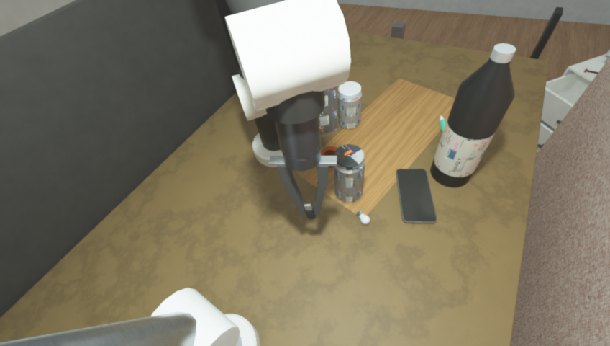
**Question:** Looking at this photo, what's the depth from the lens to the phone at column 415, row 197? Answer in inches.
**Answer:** Approx. 25.7 in.

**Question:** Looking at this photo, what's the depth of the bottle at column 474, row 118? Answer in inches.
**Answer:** Approx. 20.2 in.

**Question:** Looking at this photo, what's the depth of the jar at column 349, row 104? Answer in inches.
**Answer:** Approx. 29.5 in.

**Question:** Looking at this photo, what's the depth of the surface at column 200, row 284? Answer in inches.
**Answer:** Approx. 23.4 in.

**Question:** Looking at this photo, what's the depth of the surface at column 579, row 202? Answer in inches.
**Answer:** Approx. 28.1 in.

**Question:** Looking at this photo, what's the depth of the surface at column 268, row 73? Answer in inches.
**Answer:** Approx. 11.3 in.

